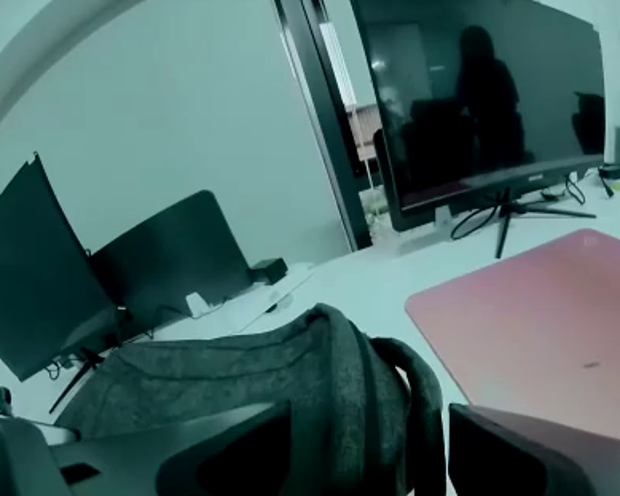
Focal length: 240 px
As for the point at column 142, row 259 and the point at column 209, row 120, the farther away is the point at column 209, row 120.
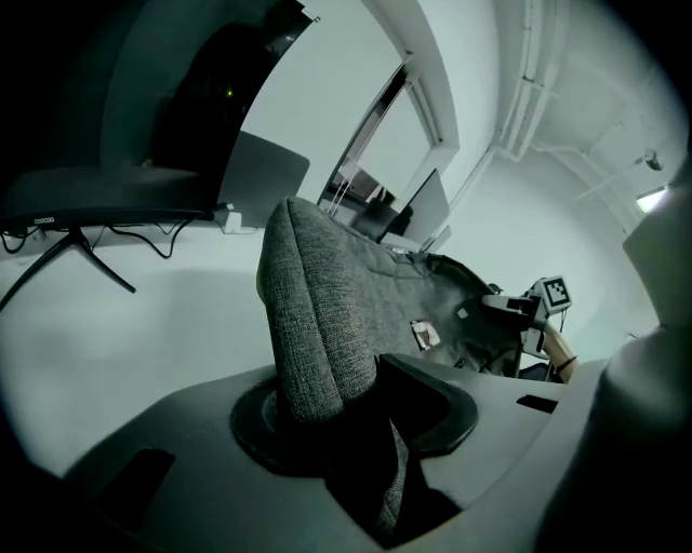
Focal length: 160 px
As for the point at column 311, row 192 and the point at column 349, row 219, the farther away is the point at column 349, row 219.
